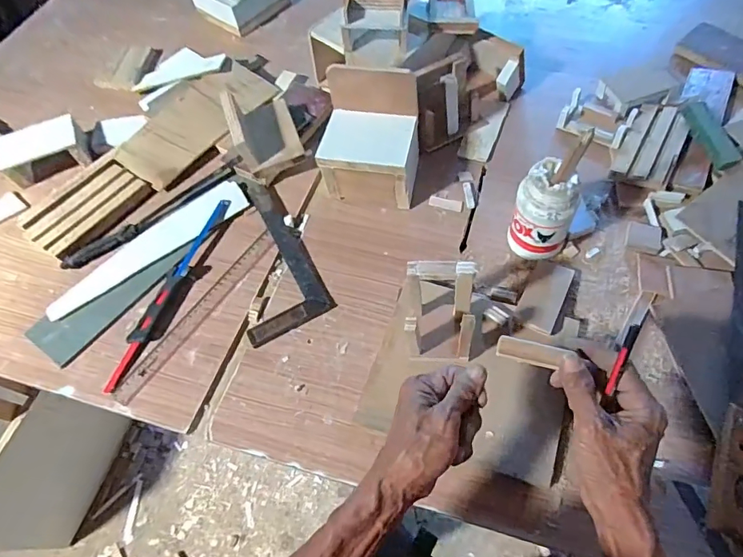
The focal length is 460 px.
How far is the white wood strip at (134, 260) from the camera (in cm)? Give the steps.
Opposite edges: (45, 308), (242, 190)
True span ≈ 33.7 cm
Apparent span = √((242 − 45)² + (308 − 190)²) = 230 px
Depth = focal length × true span / apparent span = 460 × 33.7 / 230 = 67.4 cm
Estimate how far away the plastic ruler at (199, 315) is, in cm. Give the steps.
Opposite edges: (270, 234), (114, 401)
True span ≈ 31.3 cm
Apparent span = √((270 − 114)² + (401 − 234)²) = 229 px
Depth = focal length × true span / apparent span = 460 × 31.3 / 229 = 62.9 cm
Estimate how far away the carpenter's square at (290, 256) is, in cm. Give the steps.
Opposite edges: (236, 174), (311, 320)
True span ≈ 24.0 cm
Apparent span = √((311 − 236)² + (320 − 174)²) = 164 px
Depth = focal length × true span / apparent span = 460 × 24.0 / 164 = 67.3 cm
